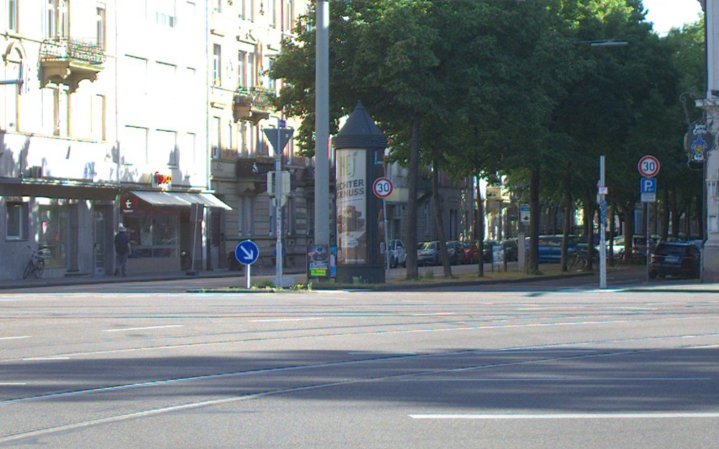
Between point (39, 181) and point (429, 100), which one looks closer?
point (429, 100)

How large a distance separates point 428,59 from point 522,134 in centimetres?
1297

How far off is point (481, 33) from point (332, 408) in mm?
51606

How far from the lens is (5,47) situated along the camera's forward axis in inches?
2909

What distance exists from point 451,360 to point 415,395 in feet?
13.3

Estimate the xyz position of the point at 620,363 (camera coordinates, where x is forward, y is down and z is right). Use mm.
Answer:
(21120, 1356, 2566)

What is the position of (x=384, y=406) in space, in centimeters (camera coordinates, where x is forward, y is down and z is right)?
(1632, 138, 19)

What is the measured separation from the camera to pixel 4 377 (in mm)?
18802

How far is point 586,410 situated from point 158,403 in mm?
3260

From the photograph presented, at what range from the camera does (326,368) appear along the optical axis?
66.1 feet

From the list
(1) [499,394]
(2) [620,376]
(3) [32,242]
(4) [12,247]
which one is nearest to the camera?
(1) [499,394]

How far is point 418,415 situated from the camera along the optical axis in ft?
51.4

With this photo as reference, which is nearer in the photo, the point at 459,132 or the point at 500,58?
the point at 500,58

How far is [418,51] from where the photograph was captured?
213 ft

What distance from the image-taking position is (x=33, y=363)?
20629mm

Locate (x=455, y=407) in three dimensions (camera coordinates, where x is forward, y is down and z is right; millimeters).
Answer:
(16507, 1402, 742)

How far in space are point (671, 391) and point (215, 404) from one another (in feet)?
13.4

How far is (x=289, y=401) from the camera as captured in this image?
16633 mm

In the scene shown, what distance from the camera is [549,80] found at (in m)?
73.1

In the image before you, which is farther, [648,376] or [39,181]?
[39,181]

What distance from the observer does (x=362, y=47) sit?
6726cm

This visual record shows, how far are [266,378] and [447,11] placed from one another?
159ft

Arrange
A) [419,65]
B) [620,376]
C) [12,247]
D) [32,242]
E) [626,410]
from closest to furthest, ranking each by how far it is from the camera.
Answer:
[626,410] → [620,376] → [419,65] → [12,247] → [32,242]
